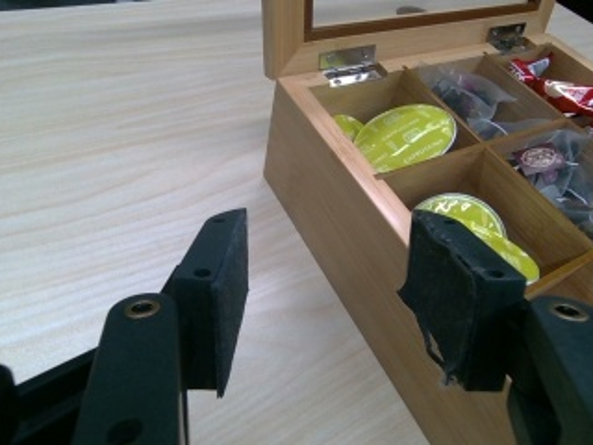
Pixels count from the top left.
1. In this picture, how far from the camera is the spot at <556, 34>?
481 mm
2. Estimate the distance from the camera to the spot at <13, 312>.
190 mm
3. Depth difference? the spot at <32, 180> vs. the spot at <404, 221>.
75 mm
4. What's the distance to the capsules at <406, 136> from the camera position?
208 mm
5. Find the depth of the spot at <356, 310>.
207 mm
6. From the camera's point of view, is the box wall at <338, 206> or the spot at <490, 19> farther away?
the spot at <490, 19>
